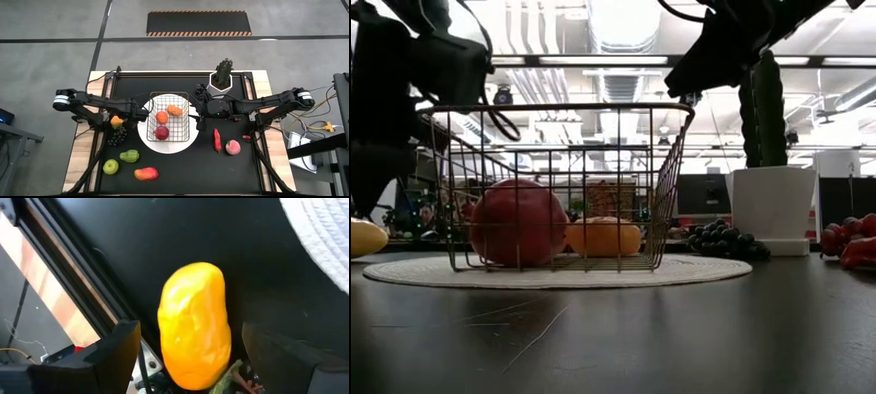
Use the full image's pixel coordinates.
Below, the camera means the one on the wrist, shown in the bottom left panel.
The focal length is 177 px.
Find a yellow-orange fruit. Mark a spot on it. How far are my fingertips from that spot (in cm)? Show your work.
Where the fingertips would meet: pixel (192, 328), depth ≈ 11.0 cm
Yellow-orange fruit: pixel (195, 324), depth ≈ 13.4 cm
Forward = object depth − fingertip depth = 13.4 − 11.0 = 2.4 cm
Right of the fingertips ≈ 0.4 cm
Down from the fingertips ≈ 0.1 cm
Straight-line distance = √(forward² + right² + down²) = √(2.4² + 0.4² + 0.1²) = 2.4 cm
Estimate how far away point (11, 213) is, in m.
0.250
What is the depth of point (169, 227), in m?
0.169
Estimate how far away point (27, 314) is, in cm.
232.1
